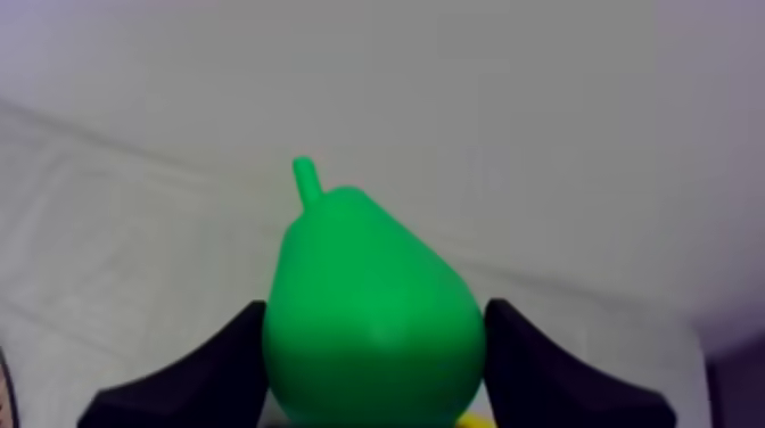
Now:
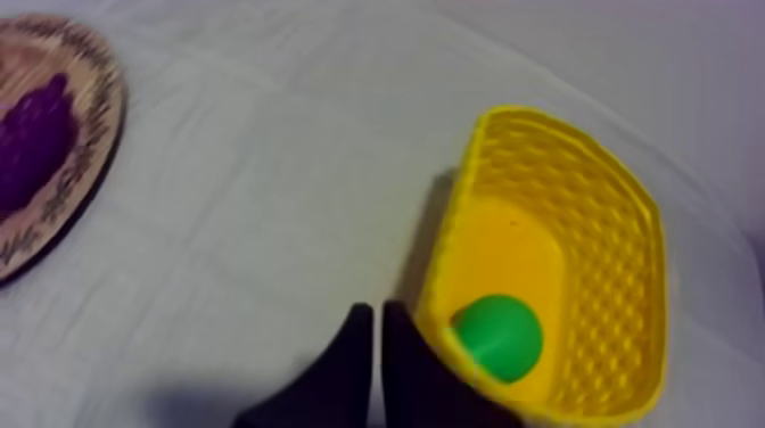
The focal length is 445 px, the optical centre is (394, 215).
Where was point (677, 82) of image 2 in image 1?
[584, 222]
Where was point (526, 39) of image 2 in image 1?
[395, 211]
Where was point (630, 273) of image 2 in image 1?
out of view
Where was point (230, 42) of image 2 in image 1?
[84, 310]
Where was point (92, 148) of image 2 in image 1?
out of view
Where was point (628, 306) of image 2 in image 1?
out of view
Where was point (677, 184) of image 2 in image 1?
[594, 318]
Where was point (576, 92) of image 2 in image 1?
[464, 252]
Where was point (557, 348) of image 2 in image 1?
out of view
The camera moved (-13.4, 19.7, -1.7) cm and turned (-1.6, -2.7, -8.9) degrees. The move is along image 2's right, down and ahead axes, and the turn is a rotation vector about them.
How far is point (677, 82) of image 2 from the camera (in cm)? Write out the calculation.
Same point in image 1: (584, 222)
Lens distortion: too large to triangulate
Depth by eye ≈ 45.8 cm
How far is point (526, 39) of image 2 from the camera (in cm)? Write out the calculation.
Same point in image 1: (395, 211)
Lens distortion: too large to triangulate
Depth by eye ≈ 48.6 cm
